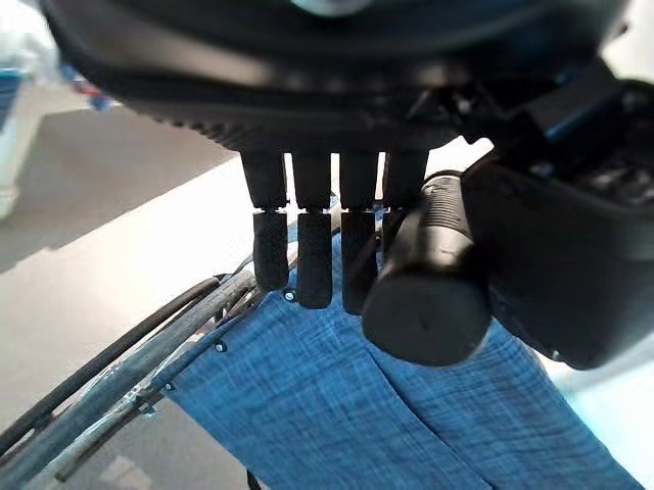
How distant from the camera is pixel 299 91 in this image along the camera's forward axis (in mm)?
55

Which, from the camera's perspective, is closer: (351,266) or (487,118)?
(487,118)

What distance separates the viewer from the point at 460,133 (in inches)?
2.52

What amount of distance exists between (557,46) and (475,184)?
24 mm

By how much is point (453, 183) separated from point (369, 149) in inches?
2.53

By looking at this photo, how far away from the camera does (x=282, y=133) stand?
70 mm

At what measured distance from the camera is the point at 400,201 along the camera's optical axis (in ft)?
0.356

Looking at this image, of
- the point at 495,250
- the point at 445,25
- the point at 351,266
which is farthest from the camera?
the point at 351,266

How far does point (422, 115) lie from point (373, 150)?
0.069ft

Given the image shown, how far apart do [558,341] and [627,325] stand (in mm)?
13

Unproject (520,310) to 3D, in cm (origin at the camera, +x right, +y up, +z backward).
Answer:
(3.9, -1.2, -6.8)

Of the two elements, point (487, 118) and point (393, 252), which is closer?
point (487, 118)

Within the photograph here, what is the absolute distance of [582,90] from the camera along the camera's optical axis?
1.93 inches

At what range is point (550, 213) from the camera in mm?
52

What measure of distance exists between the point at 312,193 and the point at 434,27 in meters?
0.069

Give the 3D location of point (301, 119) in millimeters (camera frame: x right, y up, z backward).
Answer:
(-8, 28, -63)

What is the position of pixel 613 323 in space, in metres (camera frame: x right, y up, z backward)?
(0.047, -0.011, -0.053)

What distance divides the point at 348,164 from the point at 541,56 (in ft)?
0.200

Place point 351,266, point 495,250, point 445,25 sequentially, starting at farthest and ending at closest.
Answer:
point 351,266 → point 495,250 → point 445,25

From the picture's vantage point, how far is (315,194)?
11.0cm

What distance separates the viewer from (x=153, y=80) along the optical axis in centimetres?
5.2

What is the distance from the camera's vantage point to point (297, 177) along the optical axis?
0.108 metres
